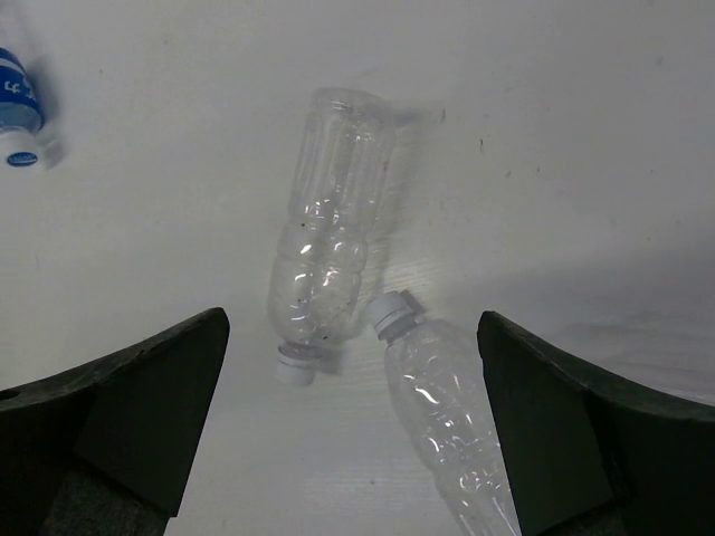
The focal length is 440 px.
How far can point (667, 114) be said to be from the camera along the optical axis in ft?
0.91

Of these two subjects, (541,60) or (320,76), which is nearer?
(541,60)

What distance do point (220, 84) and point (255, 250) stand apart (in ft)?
0.49

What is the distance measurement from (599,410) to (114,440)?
0.09 m

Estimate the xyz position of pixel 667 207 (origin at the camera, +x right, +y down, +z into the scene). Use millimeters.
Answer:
(191, -37, 277)

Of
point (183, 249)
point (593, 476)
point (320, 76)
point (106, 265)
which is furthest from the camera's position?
point (106, 265)

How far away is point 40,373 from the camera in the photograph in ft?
1.45

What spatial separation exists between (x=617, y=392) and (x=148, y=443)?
0.10 metres

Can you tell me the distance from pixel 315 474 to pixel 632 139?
0.34 meters

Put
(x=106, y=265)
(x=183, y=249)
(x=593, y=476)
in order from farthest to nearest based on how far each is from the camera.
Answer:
(x=106, y=265), (x=183, y=249), (x=593, y=476)

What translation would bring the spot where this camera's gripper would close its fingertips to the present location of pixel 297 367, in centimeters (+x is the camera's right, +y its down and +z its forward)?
(-4.4, 5.4, 16.3)

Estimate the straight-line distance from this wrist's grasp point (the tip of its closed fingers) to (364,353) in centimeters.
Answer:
19.6

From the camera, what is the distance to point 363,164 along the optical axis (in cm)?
33.5

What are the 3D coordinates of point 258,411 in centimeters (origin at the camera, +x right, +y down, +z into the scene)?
(-9.1, 12.3, 36.6)

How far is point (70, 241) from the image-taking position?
1.420ft

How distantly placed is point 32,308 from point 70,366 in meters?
0.08

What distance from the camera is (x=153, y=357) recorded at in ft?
0.34

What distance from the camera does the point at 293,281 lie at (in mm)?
304

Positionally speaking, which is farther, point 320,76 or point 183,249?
point 183,249

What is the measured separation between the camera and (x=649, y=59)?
28.0cm

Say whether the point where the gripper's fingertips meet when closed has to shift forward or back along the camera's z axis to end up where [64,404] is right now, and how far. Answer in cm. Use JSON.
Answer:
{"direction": "back", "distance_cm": 7.4}

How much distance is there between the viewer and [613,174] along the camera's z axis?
28.6 cm

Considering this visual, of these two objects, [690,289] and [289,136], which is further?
[289,136]

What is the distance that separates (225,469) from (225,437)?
1.12 inches

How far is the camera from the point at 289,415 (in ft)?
1.17

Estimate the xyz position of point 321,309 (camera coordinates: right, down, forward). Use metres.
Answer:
(-0.033, 0.032, 0.313)

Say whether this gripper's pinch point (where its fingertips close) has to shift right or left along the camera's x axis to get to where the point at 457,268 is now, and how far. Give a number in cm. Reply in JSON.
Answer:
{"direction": "right", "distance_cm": 7.1}
